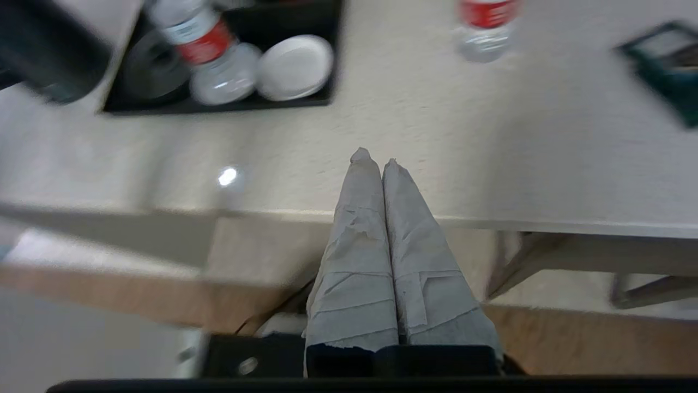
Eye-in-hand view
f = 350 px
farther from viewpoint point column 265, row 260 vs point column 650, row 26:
Point column 265, row 260.
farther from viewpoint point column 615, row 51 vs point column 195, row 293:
Point column 195, row 293.
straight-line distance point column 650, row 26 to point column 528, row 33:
125 mm.
